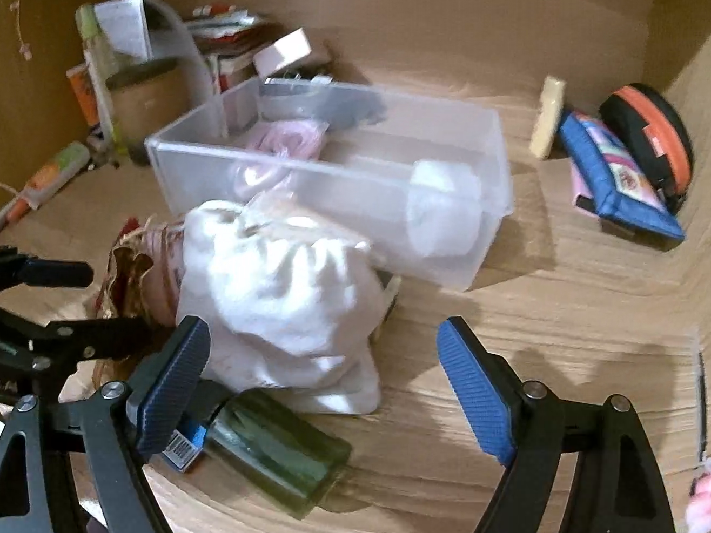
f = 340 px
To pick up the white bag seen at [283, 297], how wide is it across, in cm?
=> Roughly 9.0cm.
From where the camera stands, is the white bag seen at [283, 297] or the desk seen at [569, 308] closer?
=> The white bag is closer.
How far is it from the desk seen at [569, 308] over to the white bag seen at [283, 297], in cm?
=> Straight line: 20.2cm.
